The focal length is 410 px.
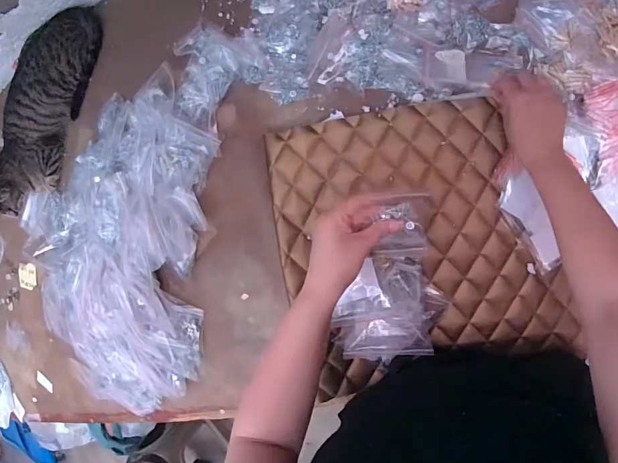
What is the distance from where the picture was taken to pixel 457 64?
0.507 m

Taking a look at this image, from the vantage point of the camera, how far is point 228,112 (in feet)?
2.060

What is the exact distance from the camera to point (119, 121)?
2.183ft

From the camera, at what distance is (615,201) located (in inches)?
18.25

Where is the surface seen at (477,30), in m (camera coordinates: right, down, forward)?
(0.227, -0.296, 0.507)

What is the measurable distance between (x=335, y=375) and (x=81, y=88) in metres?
0.733

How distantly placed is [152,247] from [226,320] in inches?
7.16

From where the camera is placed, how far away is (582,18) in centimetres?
43.7

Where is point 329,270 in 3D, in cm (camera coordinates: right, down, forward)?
(2.2, 4.0, 42.7)

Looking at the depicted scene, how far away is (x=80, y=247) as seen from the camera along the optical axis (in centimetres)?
73.1

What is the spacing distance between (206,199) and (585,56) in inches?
24.81

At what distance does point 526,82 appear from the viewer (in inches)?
16.90

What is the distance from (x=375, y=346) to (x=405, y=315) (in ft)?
0.197

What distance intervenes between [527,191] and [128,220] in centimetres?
62.3

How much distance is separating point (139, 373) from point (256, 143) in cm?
44.7

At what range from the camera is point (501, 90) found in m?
0.455

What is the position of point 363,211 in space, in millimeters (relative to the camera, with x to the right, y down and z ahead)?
(59, -22, 450)

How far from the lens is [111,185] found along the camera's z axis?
0.665m
